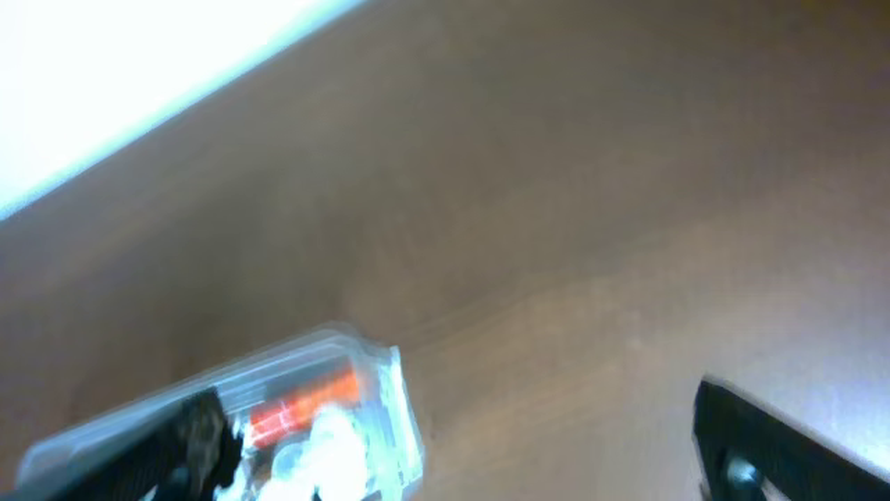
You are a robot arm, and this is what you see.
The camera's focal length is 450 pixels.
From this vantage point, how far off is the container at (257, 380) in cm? It's 43.9cm away.
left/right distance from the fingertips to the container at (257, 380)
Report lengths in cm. Should be 18.1cm to the left.
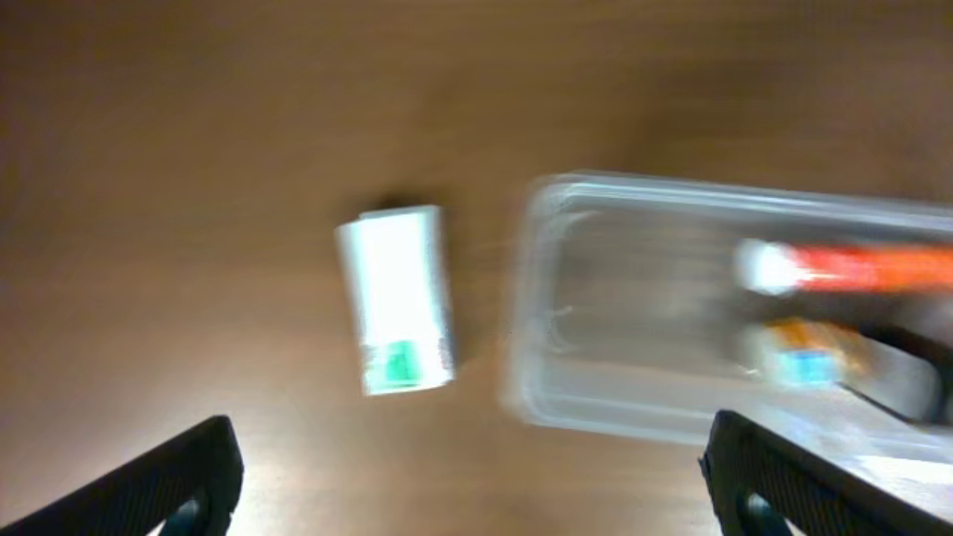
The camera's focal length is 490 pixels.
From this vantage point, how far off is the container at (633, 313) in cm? It's 34.7cm away.
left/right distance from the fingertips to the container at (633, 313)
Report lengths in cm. Should be 11.1cm to the right.
